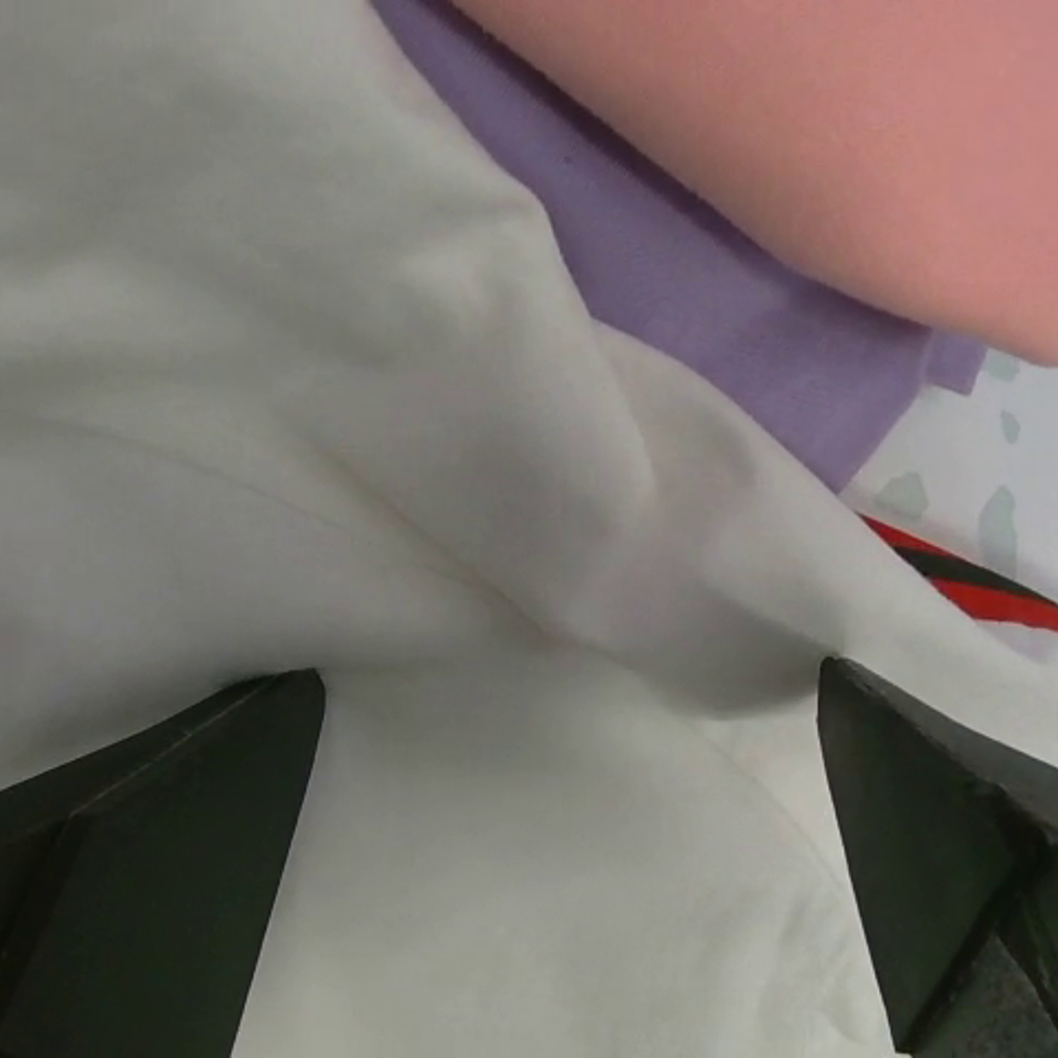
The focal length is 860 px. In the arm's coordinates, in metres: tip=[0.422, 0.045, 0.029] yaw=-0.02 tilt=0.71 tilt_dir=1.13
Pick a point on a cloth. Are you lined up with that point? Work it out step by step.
Cloth: at (261, 395)
Spot straight below the gripper: (561, 674)
Gap right in the image ≈ -0.045 m
Gap up in the image ≈ 0.048 m
Image right, in the arm's axes = (cos(yaw), sin(yaw)) = (cos(-0.02), sin(-0.02)) = (1.000, -0.020)
Image up, in the arm's axes = (-sin(yaw), cos(yaw)) = (0.020, 1.000)
Move = gap right · image right + gap up · image up = -0.045 · (1.000, -0.020) + 0.048 · (0.020, 1.000) = (-0.044, 0.049) m
New position = tip + move = (0.422, 0.045) + (-0.044, 0.049) = (0.378, 0.094) m
Length of the move = √((-0.044)² + 0.049²) = 0.066 m
Lined up (within 0.02 m)? 0.066 ≥ 0.02, so no
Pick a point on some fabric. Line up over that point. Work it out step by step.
Fabric: at (957, 164)
Spot straight below the gripper: (561, 674)
Gap right in the image ≈ 0.049 m
Gap up in the image ≈ 0.082 m
Image right, in the arm's axes = (cos(yaw), sin(yaw)) = (cos(-0.02), sin(-0.02)) = (1.000, -0.020)
Image up, in the arm's axes = (-sin(yaw), cos(yaw)) = (0.020, 1.000)
Move = gap right · image right + gap up · image up = 0.049 · (1.000, -0.020) + 0.082 · (0.020, 1.000) = (0.051, 0.081) m
New position = tip + move = (0.422, 0.045) + (0.051, 0.081) = (0.473, 0.126) m
Length of the move = √(0.051² + 0.081²) = 0.096 m
Lined up already (within 0.02 m)? 0.096 ≥ 0.02, so no
